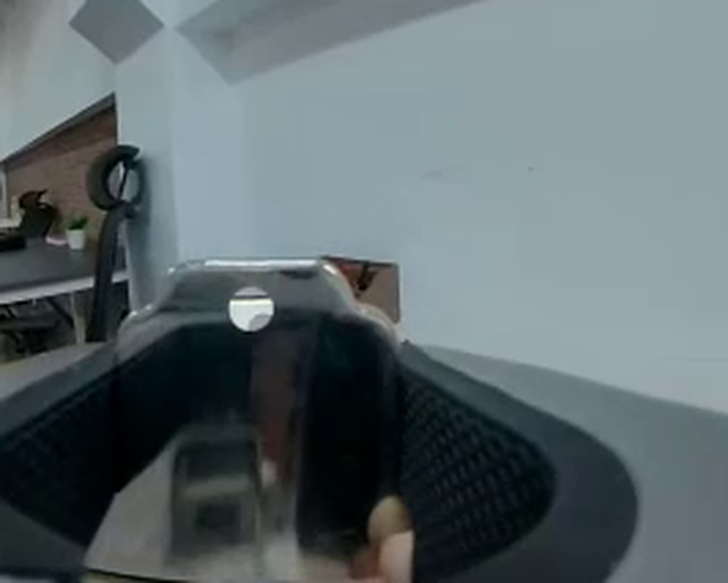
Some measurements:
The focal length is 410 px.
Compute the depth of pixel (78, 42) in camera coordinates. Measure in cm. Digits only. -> 138.2
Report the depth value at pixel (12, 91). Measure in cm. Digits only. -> 255.6
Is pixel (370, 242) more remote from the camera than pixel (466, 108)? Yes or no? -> yes
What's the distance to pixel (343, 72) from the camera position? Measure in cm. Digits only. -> 77.4
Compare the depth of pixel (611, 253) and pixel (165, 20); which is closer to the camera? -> pixel (611, 253)
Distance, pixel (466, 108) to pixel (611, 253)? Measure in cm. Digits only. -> 31.9
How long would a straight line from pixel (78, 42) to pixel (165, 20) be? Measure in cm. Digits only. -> 112.2
